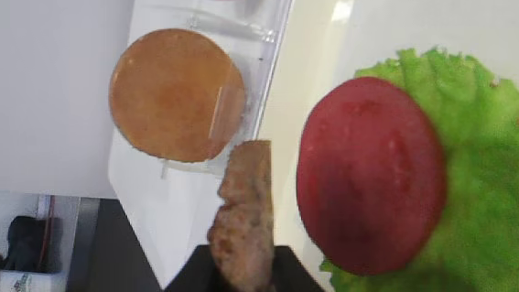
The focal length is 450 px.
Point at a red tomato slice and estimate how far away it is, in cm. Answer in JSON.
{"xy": [371, 167], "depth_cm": 18.0}
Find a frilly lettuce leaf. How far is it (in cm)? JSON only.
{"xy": [459, 287], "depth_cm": 15.4}
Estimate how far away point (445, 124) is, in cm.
16.2
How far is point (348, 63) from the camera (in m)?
0.24
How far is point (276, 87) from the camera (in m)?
0.27
